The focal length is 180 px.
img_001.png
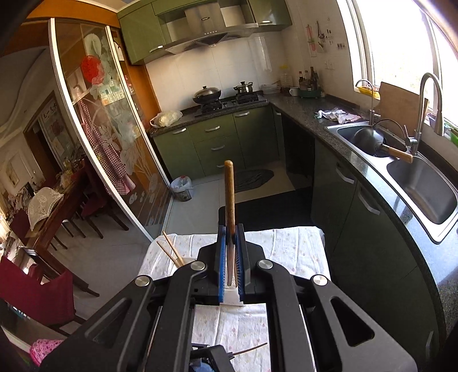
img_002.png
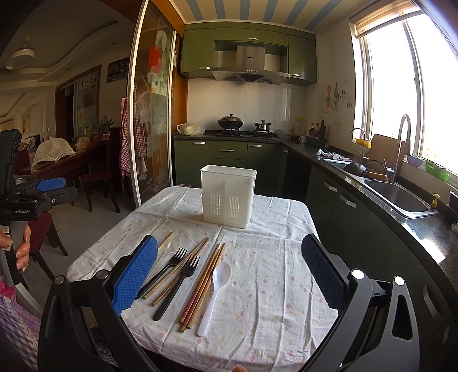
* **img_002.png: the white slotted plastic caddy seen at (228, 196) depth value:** 0.46m.
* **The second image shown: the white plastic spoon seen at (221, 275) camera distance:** 0.33m.
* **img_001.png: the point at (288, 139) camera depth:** 1.36m.
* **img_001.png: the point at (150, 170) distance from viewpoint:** 1.65m.
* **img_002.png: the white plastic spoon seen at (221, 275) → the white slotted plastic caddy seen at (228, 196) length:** 0.21m.
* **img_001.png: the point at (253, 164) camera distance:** 2.02m.
